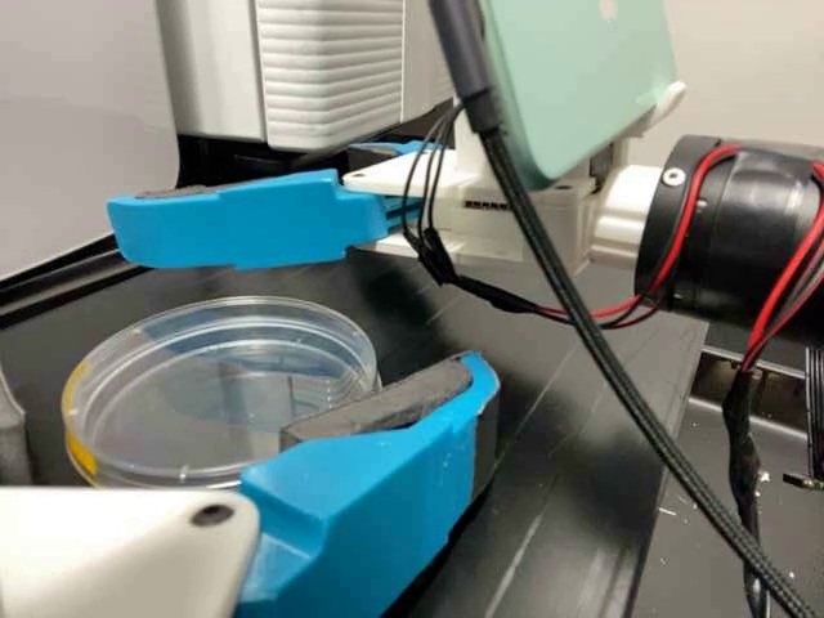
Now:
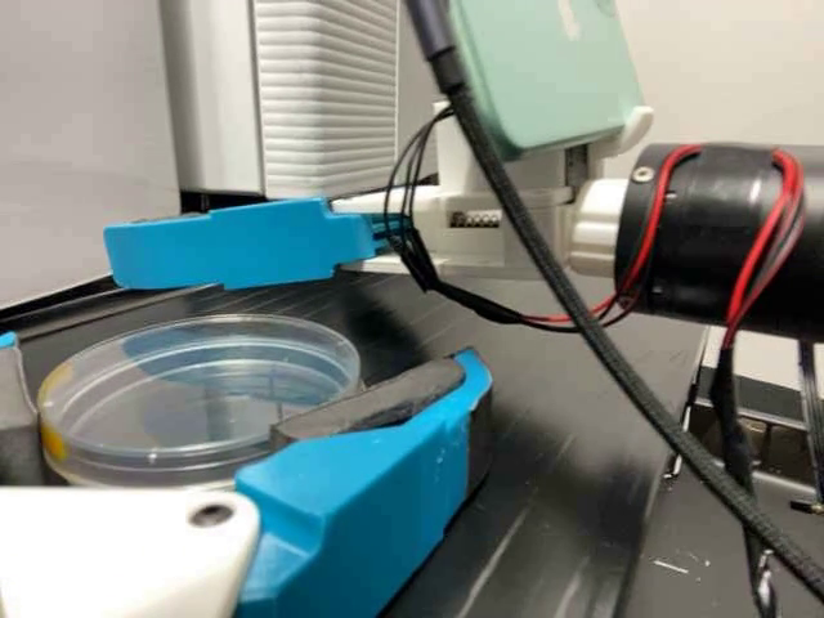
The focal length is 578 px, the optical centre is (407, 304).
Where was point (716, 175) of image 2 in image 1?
[752, 185]
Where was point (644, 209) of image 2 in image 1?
[673, 216]
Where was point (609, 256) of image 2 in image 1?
[632, 254]
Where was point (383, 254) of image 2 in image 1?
[396, 233]
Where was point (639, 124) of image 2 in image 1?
[671, 102]
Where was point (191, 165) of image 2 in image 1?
[187, 106]
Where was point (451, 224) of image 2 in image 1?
[467, 204]
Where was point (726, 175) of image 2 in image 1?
[762, 186]
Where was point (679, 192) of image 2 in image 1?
[711, 200]
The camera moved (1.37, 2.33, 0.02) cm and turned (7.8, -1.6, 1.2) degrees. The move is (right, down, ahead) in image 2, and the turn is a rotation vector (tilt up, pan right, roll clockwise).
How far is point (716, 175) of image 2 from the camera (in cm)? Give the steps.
Same point in image 1: (752, 185)
Lens distortion: small
Without the rotation = (752, 185) rotated by (-7.8, 1.6, -1.2) degrees = (766, 257)
Shift in y = 257 - 175 = 82 px
Pixels from centre = 257 - 304 = -47 px
Depth = (focal length × move down - pixels from centre × move ahead) / shift = (578 × 2.33 - (-47) × 0.02) / 82 = (1346.74 - (-0.94)) / 82 = 1347.68 / 82 = 16.4 cm
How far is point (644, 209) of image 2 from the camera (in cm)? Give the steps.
Same point in image 1: (673, 216)
Lens distortion: small
Without the rotation = (673, 216) rotated by (-7.8, 1.6, -1.2) degrees = (688, 289)
Shift in y = 289 - 209 = 80 px
Pixels from centre = 289 - 304 = -15 px
Depth = (focal length × move down - pixels from centre × move ahead) / shift = (578 × 2.33 - (-15) × 0.02) / 80 = (1346.74 - (-0.3)) / 80 = 1347.04 / 80 = 16.8 cm
